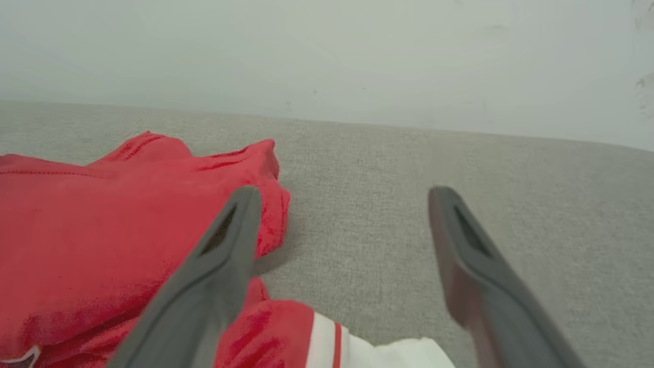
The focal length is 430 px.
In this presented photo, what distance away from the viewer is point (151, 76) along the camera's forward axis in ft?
2.042

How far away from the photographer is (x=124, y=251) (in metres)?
0.213

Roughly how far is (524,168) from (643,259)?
11.6cm

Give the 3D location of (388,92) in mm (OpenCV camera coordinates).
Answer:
(85, -127, 579)

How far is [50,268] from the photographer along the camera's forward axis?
20.4 cm

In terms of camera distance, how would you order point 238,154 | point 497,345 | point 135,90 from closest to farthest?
point 497,345, point 238,154, point 135,90

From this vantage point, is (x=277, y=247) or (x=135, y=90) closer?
(x=277, y=247)

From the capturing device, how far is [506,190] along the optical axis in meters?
0.329

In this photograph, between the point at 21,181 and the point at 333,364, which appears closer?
the point at 333,364

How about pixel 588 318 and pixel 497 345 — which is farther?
pixel 588 318

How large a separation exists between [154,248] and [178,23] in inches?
17.76

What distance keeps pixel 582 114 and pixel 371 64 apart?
291 mm

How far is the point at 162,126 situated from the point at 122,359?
0.383 m

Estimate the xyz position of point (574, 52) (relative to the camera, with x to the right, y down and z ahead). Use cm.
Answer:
(30.9, -16.4, 51.2)

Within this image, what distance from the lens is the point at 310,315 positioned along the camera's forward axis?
19.9cm

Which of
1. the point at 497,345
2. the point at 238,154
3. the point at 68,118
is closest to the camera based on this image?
the point at 497,345

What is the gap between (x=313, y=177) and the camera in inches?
13.19

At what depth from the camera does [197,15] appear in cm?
56.4

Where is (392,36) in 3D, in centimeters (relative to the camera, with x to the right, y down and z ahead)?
(8.4, -19.0, 53.8)

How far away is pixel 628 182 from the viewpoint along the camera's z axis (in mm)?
348

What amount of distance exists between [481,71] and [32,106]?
539 millimetres

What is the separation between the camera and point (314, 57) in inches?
22.37

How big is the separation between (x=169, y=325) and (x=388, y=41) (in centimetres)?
52.7
